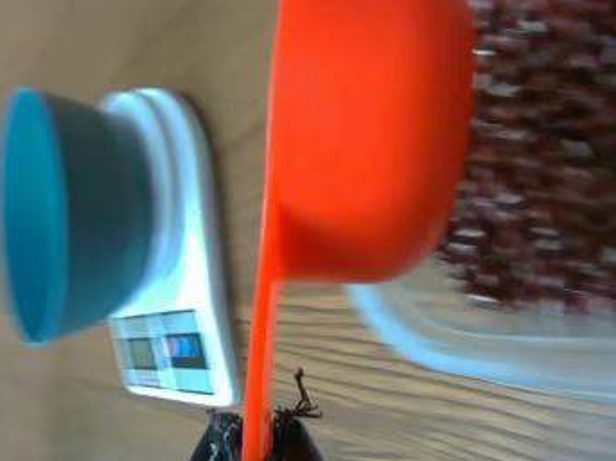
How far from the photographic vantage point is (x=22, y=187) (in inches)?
16.98

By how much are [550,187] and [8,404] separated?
3.187ft

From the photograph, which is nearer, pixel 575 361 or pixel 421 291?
pixel 575 361

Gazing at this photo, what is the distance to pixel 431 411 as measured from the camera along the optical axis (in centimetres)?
24.8

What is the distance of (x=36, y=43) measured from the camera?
0.730 m

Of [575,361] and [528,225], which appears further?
[528,225]

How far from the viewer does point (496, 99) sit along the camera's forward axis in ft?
0.561

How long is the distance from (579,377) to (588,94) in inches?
3.00

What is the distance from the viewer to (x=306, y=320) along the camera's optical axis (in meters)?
0.312

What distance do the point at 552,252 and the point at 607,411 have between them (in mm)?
69

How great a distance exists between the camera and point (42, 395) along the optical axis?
74.4cm

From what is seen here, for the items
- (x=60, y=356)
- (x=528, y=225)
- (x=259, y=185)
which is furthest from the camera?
(x=60, y=356)

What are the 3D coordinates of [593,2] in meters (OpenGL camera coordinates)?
(0.073, 0.058, -0.153)

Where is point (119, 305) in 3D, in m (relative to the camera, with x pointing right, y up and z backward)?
(-0.124, -0.050, -0.376)

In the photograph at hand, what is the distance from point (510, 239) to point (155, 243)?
0.802ft

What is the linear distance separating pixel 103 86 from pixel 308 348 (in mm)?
359

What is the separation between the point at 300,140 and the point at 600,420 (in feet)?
0.537

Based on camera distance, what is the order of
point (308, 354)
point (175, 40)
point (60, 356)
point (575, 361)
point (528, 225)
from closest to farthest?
point (575, 361), point (528, 225), point (308, 354), point (175, 40), point (60, 356)

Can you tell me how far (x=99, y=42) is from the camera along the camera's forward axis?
545 millimetres

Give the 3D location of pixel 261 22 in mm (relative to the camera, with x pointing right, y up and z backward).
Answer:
(-27, 121, -336)

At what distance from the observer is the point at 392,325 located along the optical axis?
16.4 centimetres

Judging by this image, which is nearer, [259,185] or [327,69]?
[327,69]

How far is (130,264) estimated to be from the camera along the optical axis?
1.145 feet
